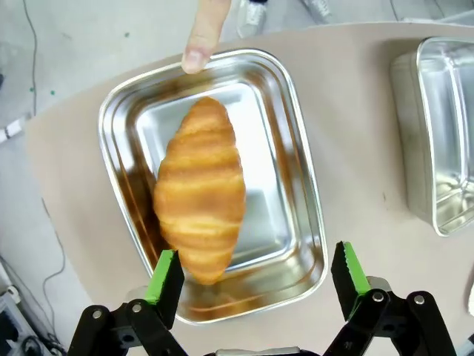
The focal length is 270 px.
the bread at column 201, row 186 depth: 0.18 m
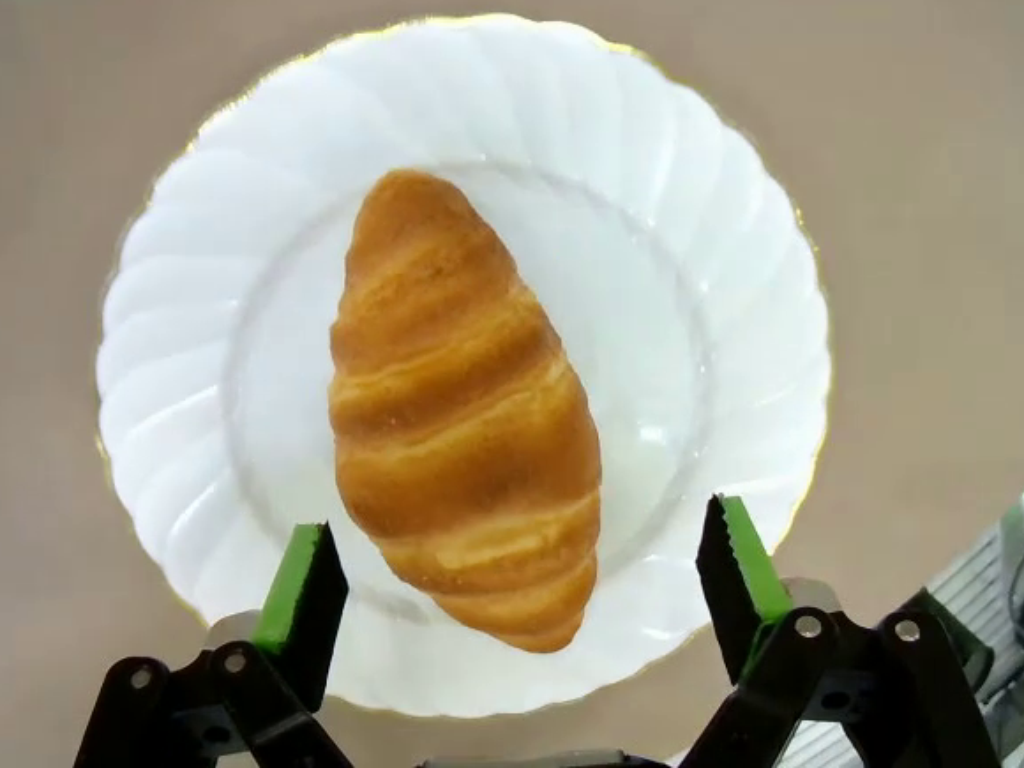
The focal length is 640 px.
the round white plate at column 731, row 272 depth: 0.18 m
